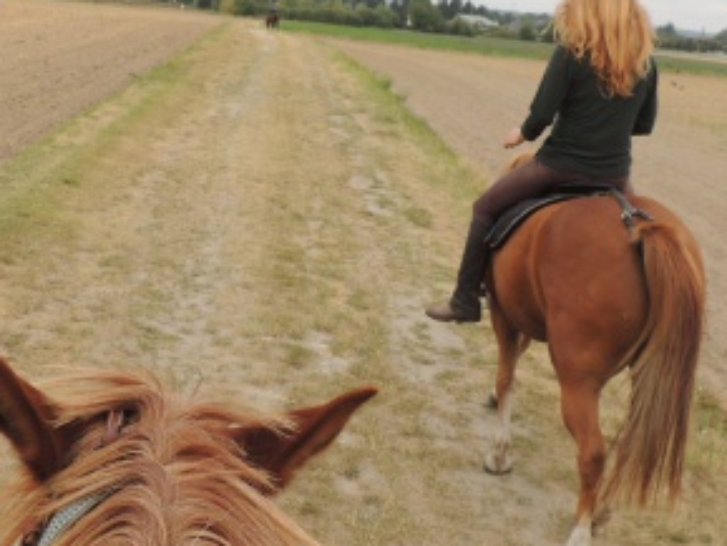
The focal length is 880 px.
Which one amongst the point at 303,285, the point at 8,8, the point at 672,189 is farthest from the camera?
the point at 8,8

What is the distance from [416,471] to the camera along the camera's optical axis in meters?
5.60

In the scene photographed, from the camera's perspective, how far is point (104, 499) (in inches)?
59.6

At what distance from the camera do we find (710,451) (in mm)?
6317

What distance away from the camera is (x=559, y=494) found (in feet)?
18.5

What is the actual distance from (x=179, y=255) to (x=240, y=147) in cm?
688

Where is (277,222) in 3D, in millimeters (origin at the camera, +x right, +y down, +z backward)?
(-1076, -631, -10897)

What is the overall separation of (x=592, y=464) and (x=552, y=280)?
3.16 ft

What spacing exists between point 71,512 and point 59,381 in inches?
13.0

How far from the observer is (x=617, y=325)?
4.46 m

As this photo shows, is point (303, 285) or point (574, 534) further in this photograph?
point (303, 285)

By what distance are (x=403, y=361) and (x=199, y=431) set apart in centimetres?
568

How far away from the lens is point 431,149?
62.2 feet

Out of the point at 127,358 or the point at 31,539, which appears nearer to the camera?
the point at 31,539

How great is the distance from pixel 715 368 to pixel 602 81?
15.8 feet

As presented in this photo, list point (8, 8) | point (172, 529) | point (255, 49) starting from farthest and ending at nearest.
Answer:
point (8, 8) > point (255, 49) > point (172, 529)

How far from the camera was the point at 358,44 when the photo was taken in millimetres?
68467

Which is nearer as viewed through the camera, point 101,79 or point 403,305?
point 403,305

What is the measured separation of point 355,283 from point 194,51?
30.2 meters

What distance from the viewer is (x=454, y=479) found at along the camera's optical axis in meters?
5.61

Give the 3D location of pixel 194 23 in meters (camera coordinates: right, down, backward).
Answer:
(-13.02, -19.18, -66.69)

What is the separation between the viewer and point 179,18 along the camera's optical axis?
74.5 meters

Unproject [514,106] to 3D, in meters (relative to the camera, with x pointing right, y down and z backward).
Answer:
(5.42, -6.03, -32.15)
